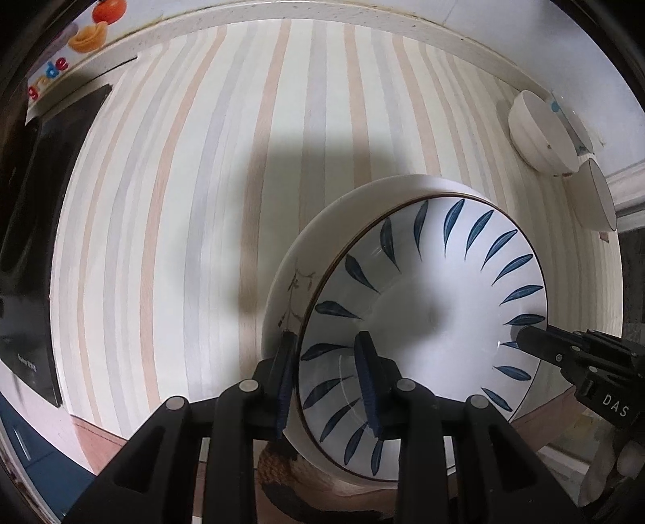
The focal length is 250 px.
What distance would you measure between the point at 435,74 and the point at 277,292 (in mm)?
313

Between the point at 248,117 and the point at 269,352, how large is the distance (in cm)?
17.6

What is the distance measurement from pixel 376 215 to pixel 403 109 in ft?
0.512

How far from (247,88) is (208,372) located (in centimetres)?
23.2

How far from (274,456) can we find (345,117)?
0.267 meters

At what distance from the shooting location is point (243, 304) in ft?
0.487

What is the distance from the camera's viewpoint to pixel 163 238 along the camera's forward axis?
0.146 meters

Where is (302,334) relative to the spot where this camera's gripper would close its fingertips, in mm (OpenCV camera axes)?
(-9, -8, -29)

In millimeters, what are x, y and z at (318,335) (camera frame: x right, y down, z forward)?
(-3, 28, 108)

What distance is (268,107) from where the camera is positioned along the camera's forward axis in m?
0.167

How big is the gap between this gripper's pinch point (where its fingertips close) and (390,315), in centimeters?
3.9

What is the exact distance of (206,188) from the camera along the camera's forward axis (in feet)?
0.504

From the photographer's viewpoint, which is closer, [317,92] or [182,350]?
[182,350]

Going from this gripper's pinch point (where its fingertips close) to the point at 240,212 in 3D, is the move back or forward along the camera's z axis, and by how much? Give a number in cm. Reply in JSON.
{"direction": "forward", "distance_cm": 2.5}

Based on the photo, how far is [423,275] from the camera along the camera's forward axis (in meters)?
0.136

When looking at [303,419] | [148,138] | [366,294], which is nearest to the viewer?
[303,419]

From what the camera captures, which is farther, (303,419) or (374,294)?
(374,294)

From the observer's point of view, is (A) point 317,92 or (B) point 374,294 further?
(A) point 317,92

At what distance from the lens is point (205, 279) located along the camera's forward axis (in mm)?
146

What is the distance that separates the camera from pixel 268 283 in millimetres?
154

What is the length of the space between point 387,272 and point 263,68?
221 mm

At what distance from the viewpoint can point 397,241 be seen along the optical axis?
0.125 metres

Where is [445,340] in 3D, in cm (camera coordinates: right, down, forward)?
(7.8, 4.4, 14.1)

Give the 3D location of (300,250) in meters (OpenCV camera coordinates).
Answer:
(-0.010, -0.009, 0.103)

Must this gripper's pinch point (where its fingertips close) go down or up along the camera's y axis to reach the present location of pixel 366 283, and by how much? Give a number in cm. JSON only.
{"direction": "up", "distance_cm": 2.9}

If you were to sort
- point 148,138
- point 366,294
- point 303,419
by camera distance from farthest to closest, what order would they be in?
point 148,138 > point 366,294 > point 303,419

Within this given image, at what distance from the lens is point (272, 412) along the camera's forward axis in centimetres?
6.7
